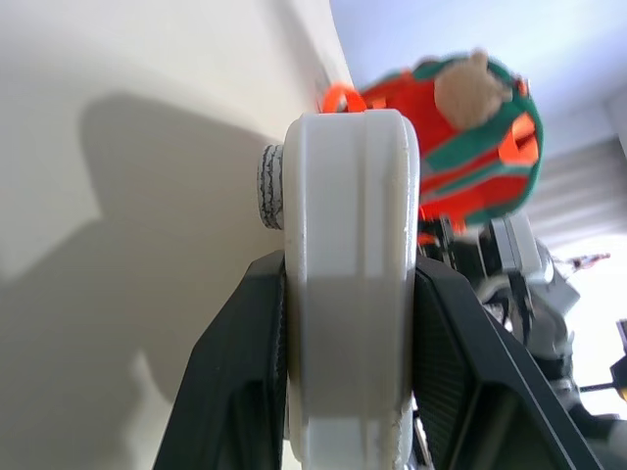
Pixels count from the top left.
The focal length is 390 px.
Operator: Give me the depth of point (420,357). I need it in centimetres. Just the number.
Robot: 7.2
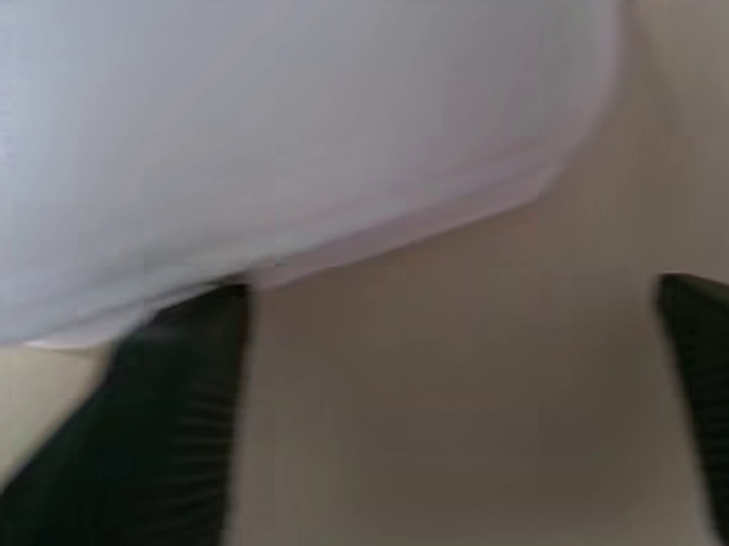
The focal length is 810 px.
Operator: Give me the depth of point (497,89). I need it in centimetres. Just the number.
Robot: 8.6
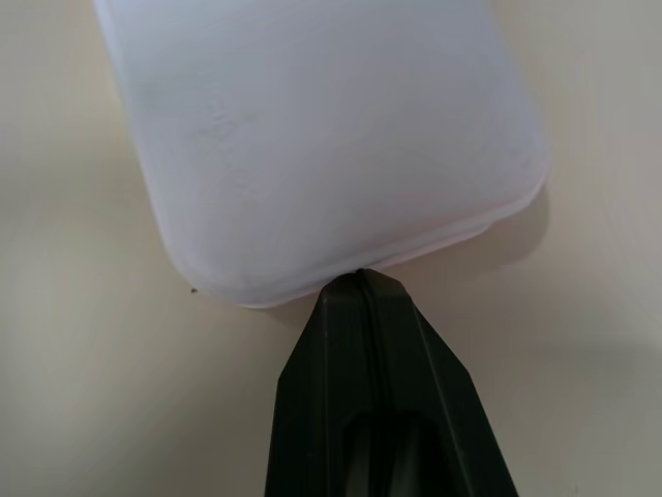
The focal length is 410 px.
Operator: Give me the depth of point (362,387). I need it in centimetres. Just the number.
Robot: 6.0
